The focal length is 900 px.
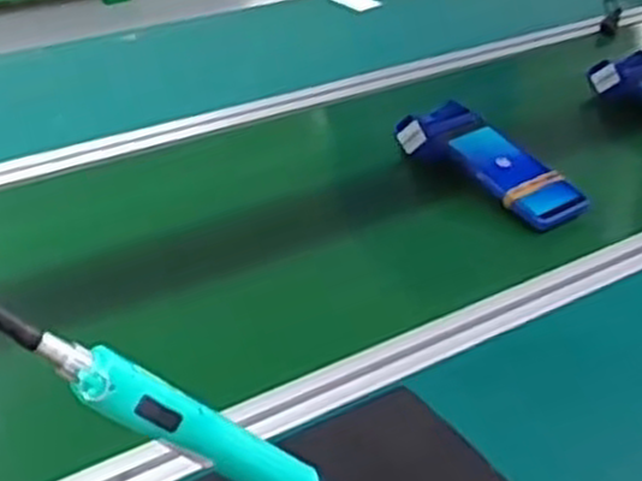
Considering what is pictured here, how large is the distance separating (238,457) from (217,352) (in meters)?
1.04

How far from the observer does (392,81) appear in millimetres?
1512

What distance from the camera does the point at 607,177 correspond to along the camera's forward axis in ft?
4.88

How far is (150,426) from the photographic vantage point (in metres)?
0.47

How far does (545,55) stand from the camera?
4.687 feet

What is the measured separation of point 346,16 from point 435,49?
0.512ft

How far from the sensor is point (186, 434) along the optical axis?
1.591ft

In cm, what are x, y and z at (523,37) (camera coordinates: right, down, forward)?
(31.7, -31.8, 143.4)

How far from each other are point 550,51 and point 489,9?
0.374 feet

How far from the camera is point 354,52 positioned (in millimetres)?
1483

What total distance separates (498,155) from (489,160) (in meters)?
0.01

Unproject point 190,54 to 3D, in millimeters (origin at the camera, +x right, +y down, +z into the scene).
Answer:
(-219, -311, 1506)

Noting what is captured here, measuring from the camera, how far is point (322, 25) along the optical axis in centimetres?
146.7

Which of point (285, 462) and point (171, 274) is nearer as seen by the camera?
point (285, 462)

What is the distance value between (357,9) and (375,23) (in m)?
0.04

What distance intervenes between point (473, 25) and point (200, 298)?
24.35 inches

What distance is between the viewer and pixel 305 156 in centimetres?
141.6

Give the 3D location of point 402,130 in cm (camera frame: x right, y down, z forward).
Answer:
(9.2, -12.6, 103.7)

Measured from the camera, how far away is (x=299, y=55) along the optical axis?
1.49 meters
